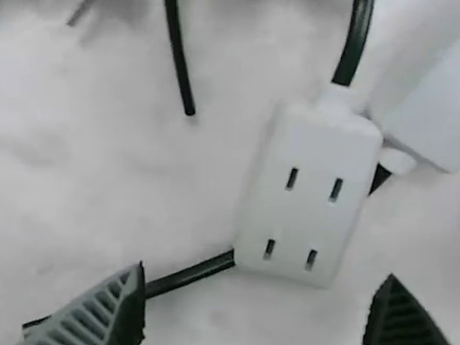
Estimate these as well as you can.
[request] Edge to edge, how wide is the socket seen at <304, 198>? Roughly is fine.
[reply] 3 cm
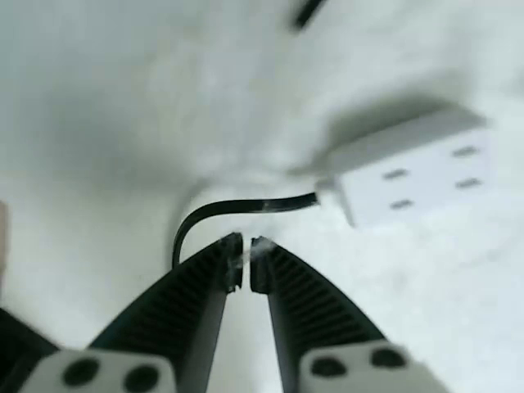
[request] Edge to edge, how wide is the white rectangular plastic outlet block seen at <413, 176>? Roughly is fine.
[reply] 3 cm
